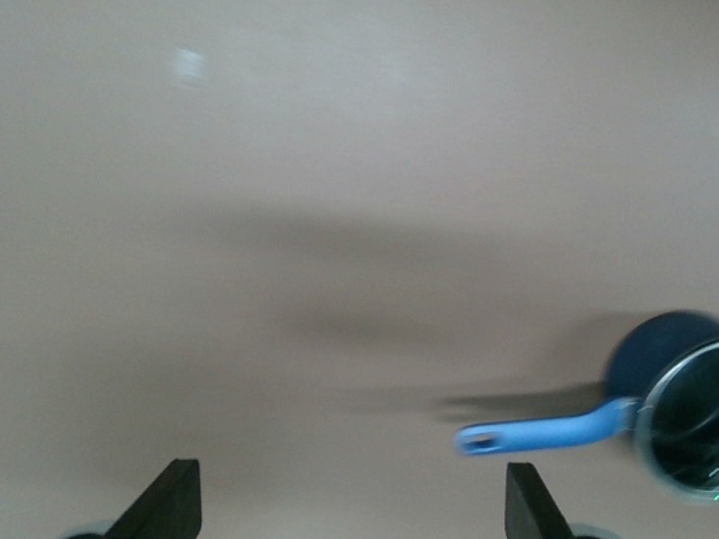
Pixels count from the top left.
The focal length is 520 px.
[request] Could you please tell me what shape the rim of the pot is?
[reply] Round
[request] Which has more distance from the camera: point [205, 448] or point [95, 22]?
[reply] Point [205, 448].
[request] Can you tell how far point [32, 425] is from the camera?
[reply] 0.530m, roughly.
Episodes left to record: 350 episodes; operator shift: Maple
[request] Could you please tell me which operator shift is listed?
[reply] Maple
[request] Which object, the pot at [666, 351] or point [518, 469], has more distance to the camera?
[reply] Farther: the pot at [666, 351]
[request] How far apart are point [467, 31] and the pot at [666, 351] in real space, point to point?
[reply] That's roughly 0.347m.
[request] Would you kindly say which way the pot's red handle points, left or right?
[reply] The handle points left, but it is blue rather than red.
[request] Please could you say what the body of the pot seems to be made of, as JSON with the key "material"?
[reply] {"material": "metal"}
